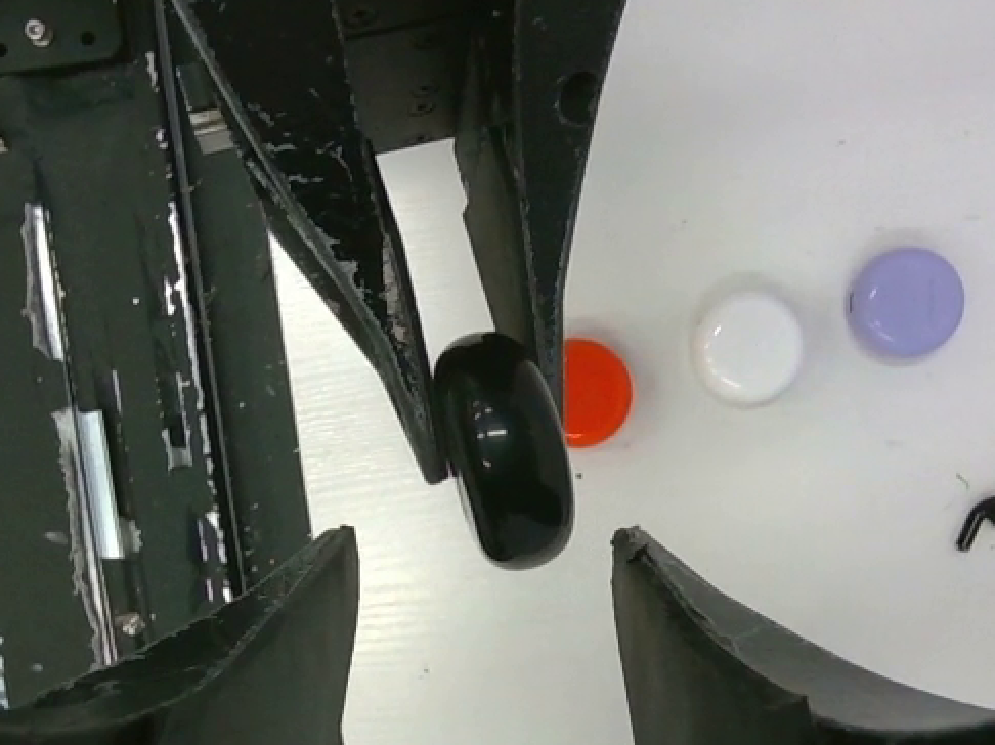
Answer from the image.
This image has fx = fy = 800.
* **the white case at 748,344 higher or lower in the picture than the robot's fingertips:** Higher.
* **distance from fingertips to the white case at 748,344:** 9 in.
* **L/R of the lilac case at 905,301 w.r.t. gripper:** Right.
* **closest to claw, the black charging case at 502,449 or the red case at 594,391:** The black charging case.
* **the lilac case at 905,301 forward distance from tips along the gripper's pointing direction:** 7 in.
